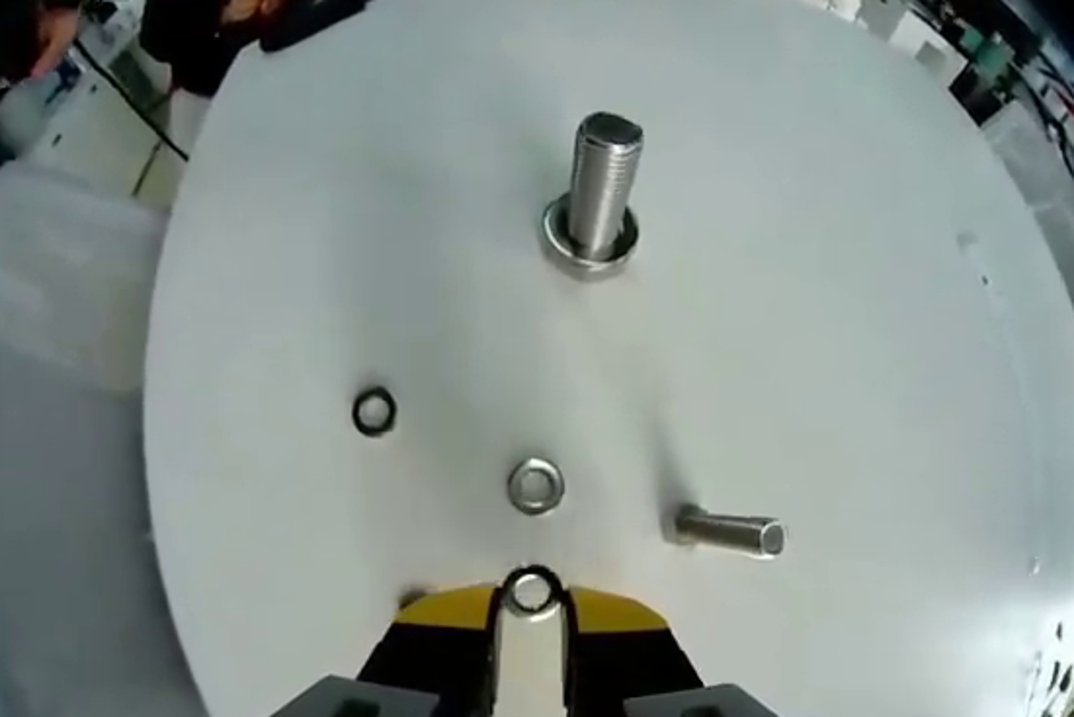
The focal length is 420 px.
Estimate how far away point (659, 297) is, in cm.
15.1
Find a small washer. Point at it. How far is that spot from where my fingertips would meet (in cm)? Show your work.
Where the fingertips would meet: pixel (526, 600), depth ≈ 12.5 cm
Small washer: pixel (536, 483), depth ≈ 14.0 cm
Ahead = object depth - fingertip depth = 14.0 - 12.5 = 1.5 cm
Right of the fingertips ≈ 0.3 cm
Down from the fingertips ≈ -3.7 cm
Distance = √(ahead² + right² + down²) = √(1.5² + 0.3² + (-3.7)²) = 4.0 cm
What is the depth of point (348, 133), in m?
0.18
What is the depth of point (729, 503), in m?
0.14
